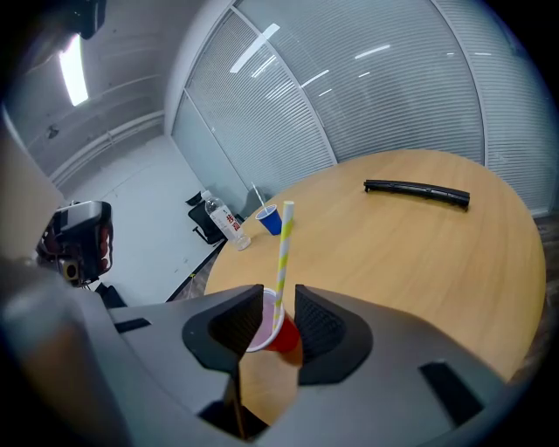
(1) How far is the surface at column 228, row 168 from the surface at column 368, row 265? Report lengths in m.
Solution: 1.790
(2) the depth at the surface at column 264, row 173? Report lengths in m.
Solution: 1.351
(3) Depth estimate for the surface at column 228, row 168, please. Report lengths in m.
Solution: 1.584
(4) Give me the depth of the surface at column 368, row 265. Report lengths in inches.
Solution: 7.2
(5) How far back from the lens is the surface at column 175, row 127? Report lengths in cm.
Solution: 157.3
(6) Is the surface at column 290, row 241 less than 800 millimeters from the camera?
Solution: yes
